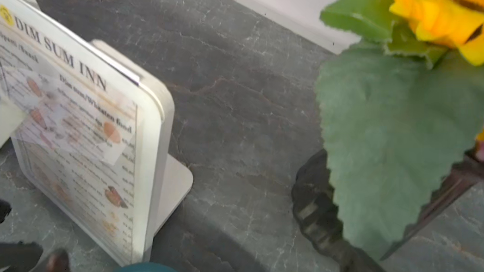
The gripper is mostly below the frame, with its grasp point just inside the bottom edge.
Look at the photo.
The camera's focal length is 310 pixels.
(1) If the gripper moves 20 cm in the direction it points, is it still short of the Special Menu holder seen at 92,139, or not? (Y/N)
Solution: N
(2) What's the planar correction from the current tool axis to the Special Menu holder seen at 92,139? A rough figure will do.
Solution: 8 cm left and 3 cm down
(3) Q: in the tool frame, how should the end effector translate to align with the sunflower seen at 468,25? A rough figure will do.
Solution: 11 cm right and 5 cm up
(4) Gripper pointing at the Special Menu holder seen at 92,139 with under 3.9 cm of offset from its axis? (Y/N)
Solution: N
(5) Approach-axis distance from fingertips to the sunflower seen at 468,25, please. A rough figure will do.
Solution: Approximately 7 cm
